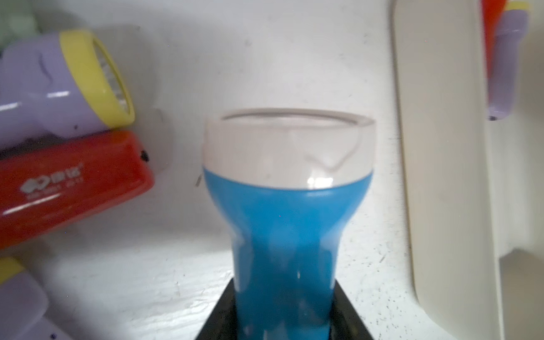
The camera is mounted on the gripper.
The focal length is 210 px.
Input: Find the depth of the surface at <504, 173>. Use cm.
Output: 27.7 centimetres
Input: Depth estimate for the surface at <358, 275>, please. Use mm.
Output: 197 millimetres
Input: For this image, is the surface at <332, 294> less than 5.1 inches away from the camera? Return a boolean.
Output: true
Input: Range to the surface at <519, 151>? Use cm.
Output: 28.1 centimetres
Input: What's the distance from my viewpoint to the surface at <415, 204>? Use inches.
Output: 7.9 inches
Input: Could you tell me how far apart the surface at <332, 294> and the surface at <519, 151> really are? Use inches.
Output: 15.4 inches
